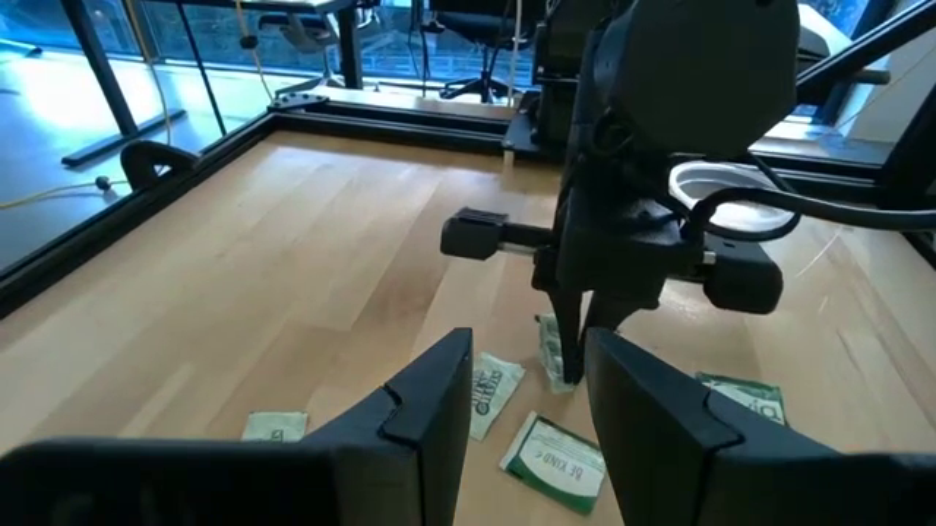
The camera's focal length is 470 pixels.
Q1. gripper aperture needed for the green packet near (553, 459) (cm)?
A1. 5.2 cm.

